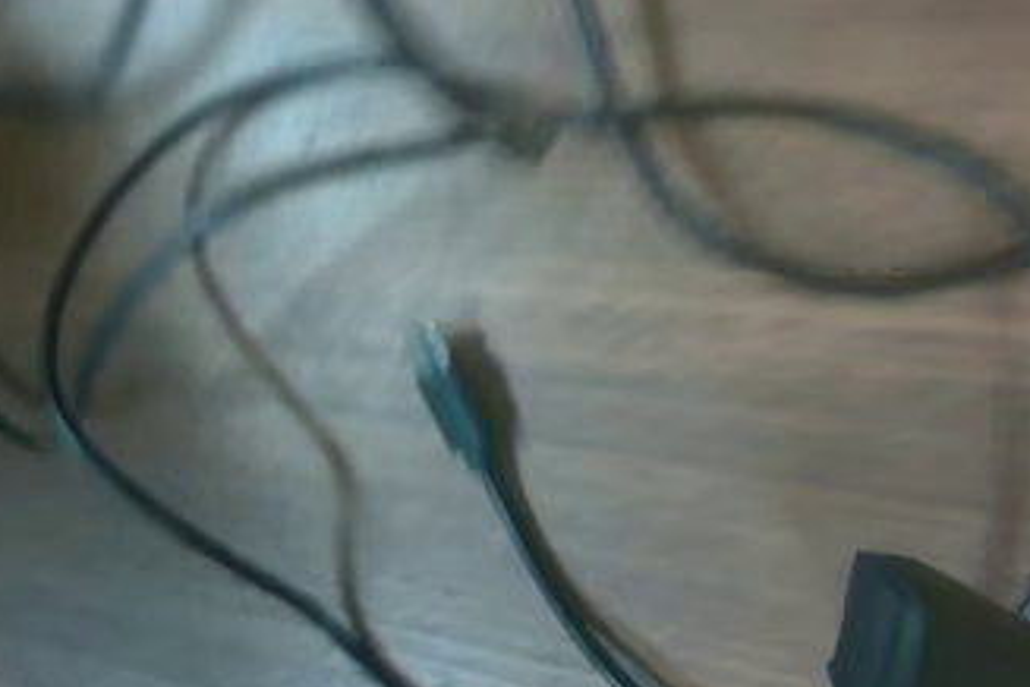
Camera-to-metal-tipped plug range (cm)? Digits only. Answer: 18.5
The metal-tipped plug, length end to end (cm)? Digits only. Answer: 2.5
